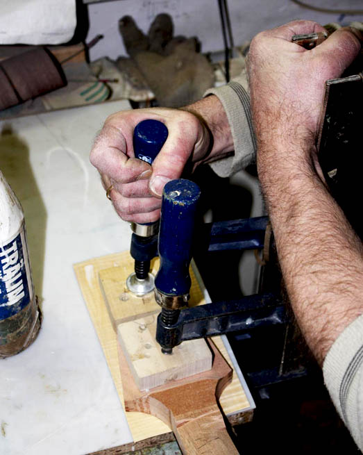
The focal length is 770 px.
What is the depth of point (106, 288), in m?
0.822
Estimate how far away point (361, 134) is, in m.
0.753
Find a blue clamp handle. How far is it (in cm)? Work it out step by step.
Location: (177, 237)
Opposite edges: (171, 295), (181, 178)
Span in the image = sqrt((181 - 171)**2 + (295 - 178)**2) = 117 px
Physical span ~ 9.9 cm
Distance = focal length * physical span / span in the image = 770 * 9.9 / 117 = 65.2 cm
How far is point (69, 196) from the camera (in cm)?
96.0
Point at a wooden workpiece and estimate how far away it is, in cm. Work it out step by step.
Location: (109, 339)
Opposite edges: (80, 262), (234, 421)
Span in the image = sqrt((234 - 80)**2 + (421 - 262)**2) = 221 px
Physical span ~ 23.2 cm
Distance = focal length * physical span / span in the image = 770 * 23.2 / 221 = 80.8 cm
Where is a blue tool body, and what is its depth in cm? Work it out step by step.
Location: (147, 230)
Opposite edges: (140, 294), (150, 119)
Span in the image = sqrt((150 - 140)**2 + (294 - 119)**2) = 175 px
Physical span ~ 17.3 cm
Distance = focal length * physical span / span in the image = 770 * 17.3 / 175 = 76.1 cm
